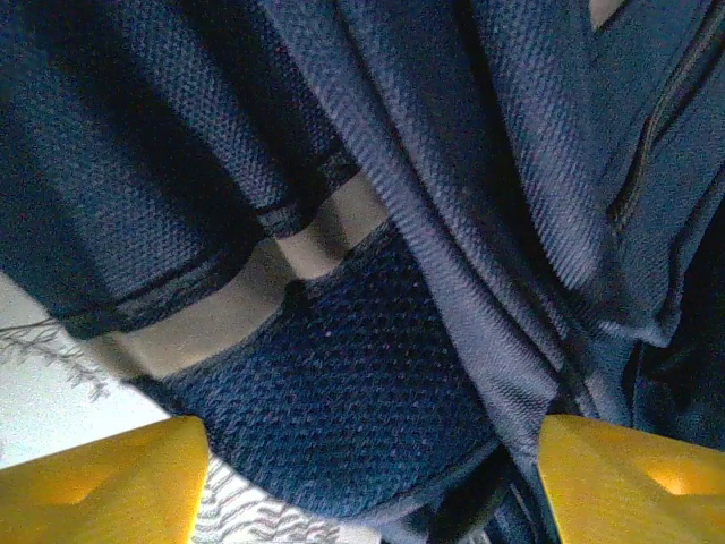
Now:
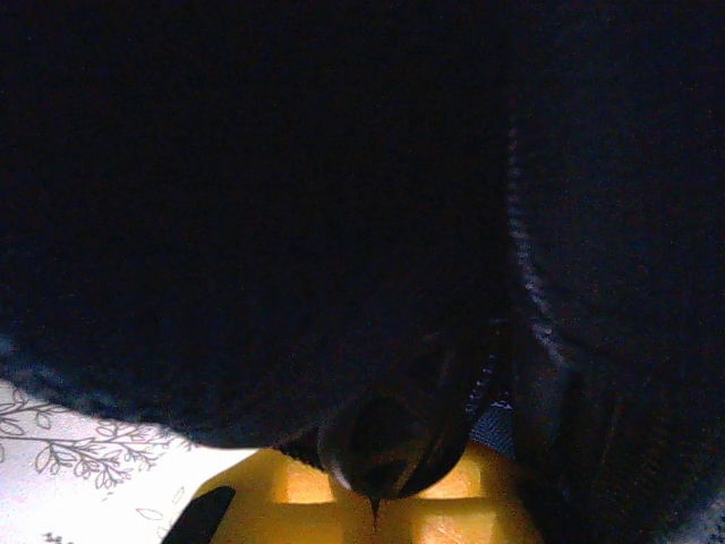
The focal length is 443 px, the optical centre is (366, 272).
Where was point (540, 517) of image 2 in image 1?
on the gripper
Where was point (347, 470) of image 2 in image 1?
on the gripper
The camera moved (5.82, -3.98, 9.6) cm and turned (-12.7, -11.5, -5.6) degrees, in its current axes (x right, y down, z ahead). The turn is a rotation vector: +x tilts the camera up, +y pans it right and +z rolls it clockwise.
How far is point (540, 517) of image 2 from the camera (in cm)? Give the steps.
In image 1: it moves with the camera, so can't triangulate
Estimated depth: about 5.5 cm
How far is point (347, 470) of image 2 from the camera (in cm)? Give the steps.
In image 1: it moves with the camera, so can't triangulate
Estimated depth: about 5.6 cm
